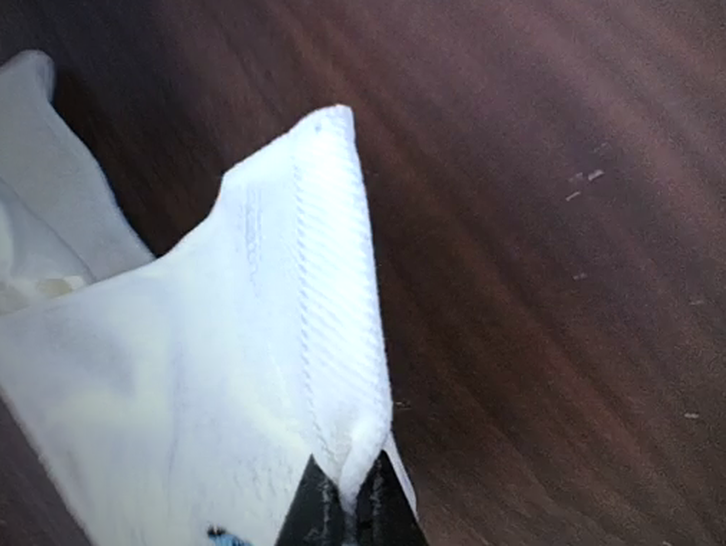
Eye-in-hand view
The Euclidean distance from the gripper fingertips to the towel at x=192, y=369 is 102 mm.
